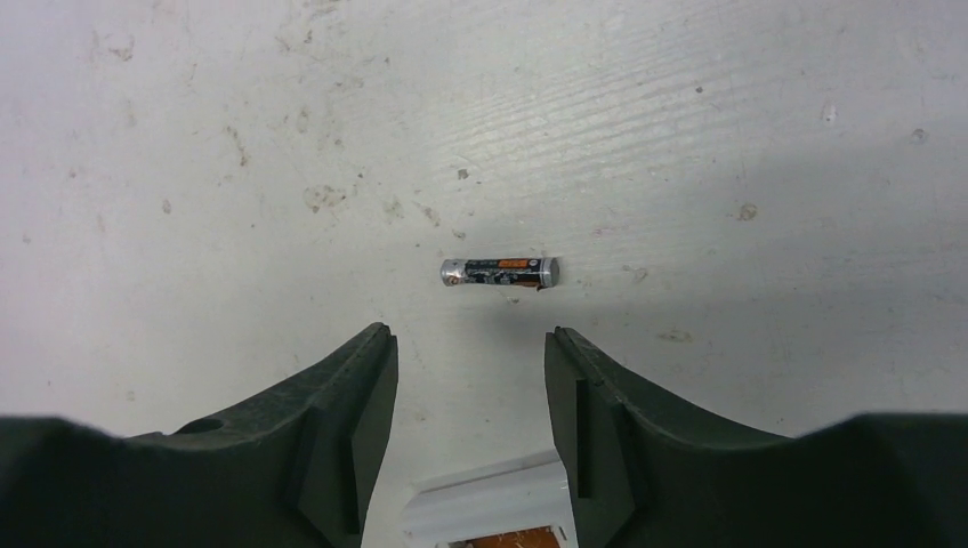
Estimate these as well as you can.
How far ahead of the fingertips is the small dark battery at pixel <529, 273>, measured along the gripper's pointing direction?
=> 26 mm.
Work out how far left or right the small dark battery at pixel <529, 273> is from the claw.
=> Right: 20 mm.
